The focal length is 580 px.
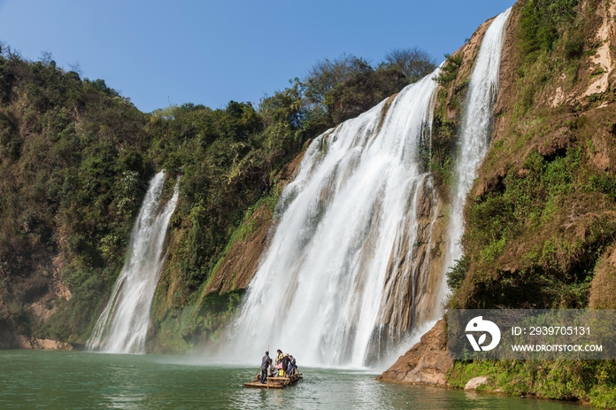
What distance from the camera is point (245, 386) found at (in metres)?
15.9

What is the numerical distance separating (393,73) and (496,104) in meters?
24.8

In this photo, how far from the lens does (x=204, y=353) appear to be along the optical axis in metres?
30.8

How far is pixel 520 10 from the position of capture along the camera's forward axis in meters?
23.4

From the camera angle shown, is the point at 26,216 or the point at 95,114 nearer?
the point at 26,216

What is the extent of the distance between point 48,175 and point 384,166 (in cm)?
3108

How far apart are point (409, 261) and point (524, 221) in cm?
617

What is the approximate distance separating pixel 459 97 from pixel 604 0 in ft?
24.7

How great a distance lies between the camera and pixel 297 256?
92.6ft

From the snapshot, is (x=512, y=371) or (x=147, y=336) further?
(x=147, y=336)

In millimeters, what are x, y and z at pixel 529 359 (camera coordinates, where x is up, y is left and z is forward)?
(-3606, -5192, 13643)

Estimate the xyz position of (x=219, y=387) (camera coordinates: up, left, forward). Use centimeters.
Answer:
(-499, 243, 1594)

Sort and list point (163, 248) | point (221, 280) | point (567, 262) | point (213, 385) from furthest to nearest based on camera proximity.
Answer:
point (163, 248)
point (221, 280)
point (213, 385)
point (567, 262)

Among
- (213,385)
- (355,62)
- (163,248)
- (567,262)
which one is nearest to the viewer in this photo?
(567,262)

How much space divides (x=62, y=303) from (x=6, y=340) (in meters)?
4.30

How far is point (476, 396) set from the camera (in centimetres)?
1350

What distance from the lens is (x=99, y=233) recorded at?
41.6m

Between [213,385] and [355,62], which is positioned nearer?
[213,385]

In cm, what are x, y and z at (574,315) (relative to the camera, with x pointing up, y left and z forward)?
(-245, -591, 1291)

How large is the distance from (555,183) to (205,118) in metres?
34.0

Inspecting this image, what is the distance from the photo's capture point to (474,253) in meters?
16.4

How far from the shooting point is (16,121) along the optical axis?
51838 mm

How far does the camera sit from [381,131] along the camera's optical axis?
2937 centimetres
